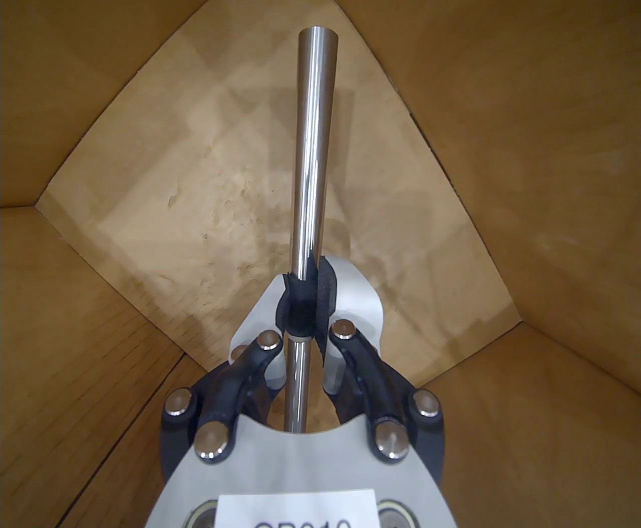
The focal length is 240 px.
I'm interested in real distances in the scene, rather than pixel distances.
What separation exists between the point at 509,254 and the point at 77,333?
0.260 meters

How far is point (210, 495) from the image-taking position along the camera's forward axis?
0.178ft

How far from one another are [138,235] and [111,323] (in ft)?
0.194

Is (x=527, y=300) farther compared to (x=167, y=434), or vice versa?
(x=527, y=300)

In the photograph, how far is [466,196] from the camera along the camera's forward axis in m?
0.146

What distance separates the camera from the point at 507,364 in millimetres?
170

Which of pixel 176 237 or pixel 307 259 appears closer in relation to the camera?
pixel 307 259

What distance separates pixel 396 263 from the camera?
0.552 ft

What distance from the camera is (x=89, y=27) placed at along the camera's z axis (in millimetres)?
86

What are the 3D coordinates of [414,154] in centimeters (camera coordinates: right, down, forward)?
(6.2, -6.8, 14.7)

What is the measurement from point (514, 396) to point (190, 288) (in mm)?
228

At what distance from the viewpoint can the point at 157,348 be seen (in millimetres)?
173

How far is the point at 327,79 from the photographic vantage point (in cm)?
8.5

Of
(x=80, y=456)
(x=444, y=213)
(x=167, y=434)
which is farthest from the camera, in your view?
(x=444, y=213)

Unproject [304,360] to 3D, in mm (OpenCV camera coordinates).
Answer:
(-5, 52, 131)

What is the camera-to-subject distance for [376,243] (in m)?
0.164

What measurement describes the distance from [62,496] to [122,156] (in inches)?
6.78
